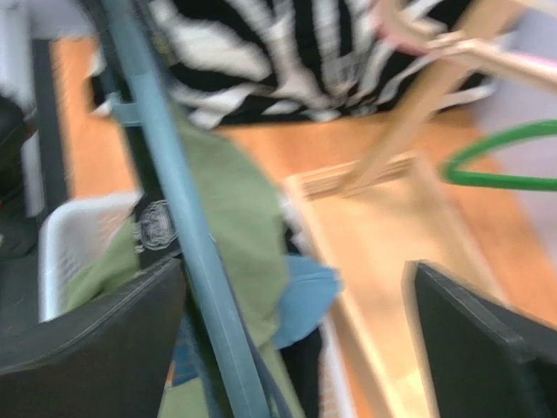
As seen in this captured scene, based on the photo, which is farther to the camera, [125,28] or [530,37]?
[530,37]

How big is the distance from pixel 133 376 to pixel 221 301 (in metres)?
0.051

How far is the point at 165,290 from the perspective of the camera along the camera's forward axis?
13.2cm

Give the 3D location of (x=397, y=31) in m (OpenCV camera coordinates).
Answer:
(0.081, -0.120, 0.308)

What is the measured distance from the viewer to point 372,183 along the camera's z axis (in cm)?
68.2

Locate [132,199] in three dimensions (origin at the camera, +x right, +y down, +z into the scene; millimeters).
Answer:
(-154, -10, 492)

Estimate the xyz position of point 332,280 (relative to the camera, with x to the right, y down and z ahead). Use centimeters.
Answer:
(5.7, 7.4, 47.3)

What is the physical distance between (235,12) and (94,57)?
0.249 m

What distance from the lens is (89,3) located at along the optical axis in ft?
0.615

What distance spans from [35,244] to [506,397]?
56.6 centimetres

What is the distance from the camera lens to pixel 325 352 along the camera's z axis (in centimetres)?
45.6

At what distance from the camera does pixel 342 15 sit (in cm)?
62.9

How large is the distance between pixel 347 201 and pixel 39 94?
463 millimetres

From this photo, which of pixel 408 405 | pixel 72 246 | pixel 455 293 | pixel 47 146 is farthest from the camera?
pixel 47 146

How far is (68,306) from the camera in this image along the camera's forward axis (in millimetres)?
409

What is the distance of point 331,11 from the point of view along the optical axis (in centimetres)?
62.2

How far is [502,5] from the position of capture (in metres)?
0.420

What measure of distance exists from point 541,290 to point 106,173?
679mm

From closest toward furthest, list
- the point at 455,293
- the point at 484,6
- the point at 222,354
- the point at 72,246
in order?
the point at 455,293, the point at 222,354, the point at 484,6, the point at 72,246

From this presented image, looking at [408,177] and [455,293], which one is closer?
[455,293]

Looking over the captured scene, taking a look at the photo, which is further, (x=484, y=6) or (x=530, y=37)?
(x=530, y=37)

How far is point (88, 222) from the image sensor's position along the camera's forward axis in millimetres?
487

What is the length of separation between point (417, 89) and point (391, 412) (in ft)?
1.221
